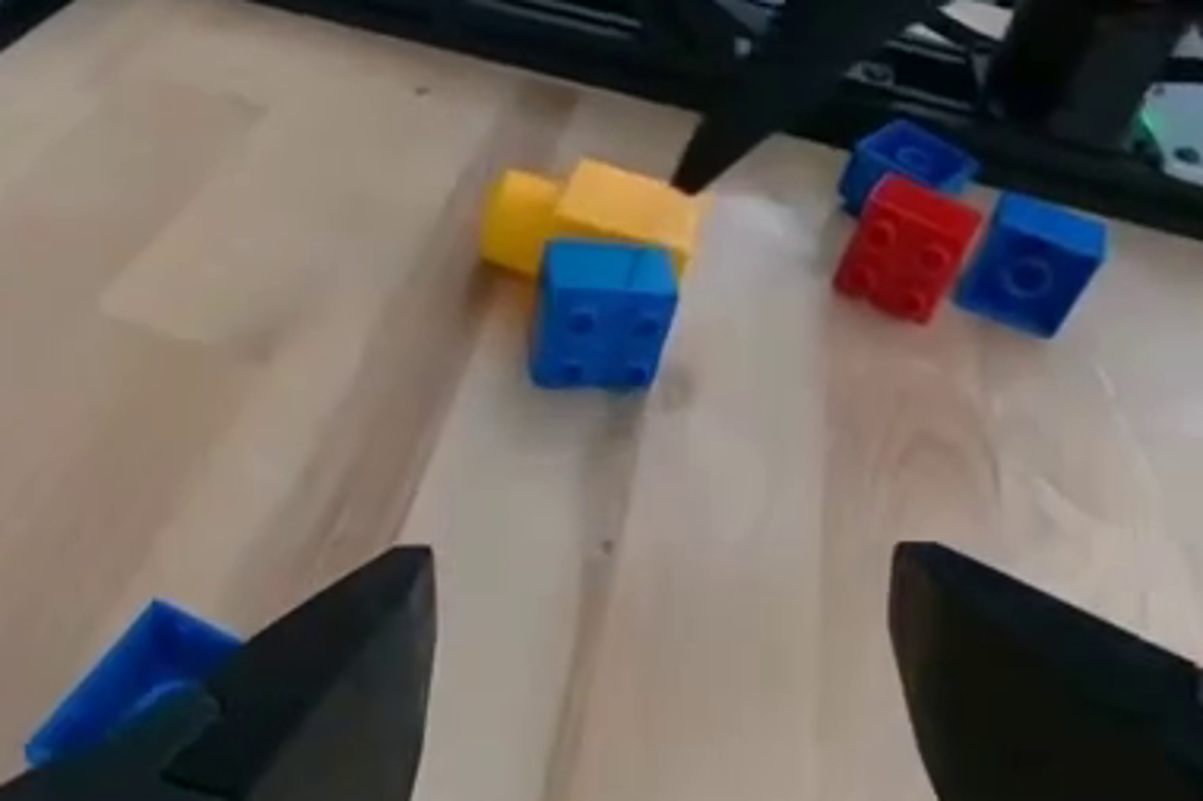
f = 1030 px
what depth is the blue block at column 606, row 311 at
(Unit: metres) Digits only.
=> 0.247
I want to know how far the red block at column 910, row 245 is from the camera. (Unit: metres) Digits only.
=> 0.295
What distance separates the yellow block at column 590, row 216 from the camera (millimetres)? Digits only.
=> 265
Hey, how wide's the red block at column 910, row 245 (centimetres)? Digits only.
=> 3.2
